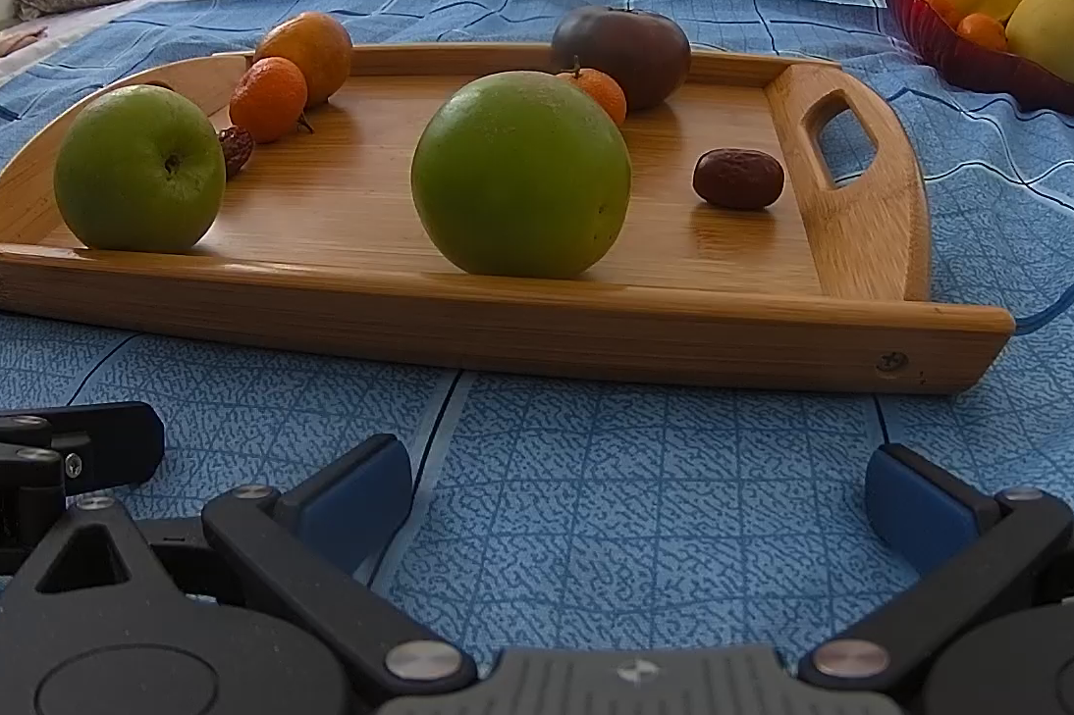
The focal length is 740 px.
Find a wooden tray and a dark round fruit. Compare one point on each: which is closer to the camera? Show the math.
Wooden tray: at (777, 301), depth ~ 17.1 cm
Dark round fruit: at (640, 49), depth ~ 31.6 cm
Compare the depths: 17.1 < 31.6
Closer to the camera: wooden tray
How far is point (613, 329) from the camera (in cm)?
17.2
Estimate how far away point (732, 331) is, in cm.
17.1
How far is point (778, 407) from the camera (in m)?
0.17
